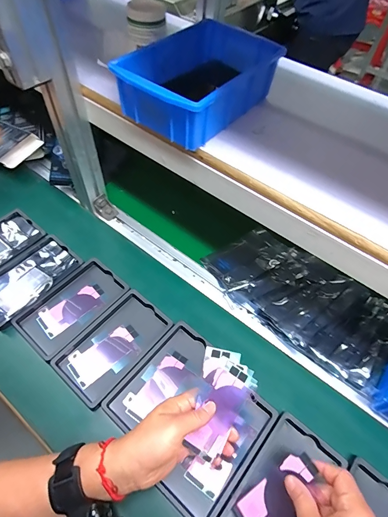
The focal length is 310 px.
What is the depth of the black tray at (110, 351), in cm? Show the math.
Edges: (153, 305), (70, 388)
True span ≈ 17.2 cm
Span in the image = √((153 − 70)² + (388 − 305)²) = 117 px
Distance from the camera = focal length × true span ÷ span in the image = 310 × 17.2 ÷ 117 = 45.6 cm
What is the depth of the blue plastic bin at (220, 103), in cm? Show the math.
Edges: (124, 115), (282, 46)
True span ≈ 22.4 cm
Span in the image = √((282 − 124)² + (115 − 46)²) = 172 px
Distance from the camera = focal length × true span ÷ span in the image = 310 × 22.4 ÷ 172 = 40.4 cm
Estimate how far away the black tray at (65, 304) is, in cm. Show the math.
Edges: (29, 343), (111, 272)
True span ≈ 17.2 cm
Span in the image = √((111 − 29)² + (343 − 272)²) = 108 px
Distance from the camera = focal length × true span ÷ span in the image = 310 × 17.2 ÷ 108 = 49.4 cm
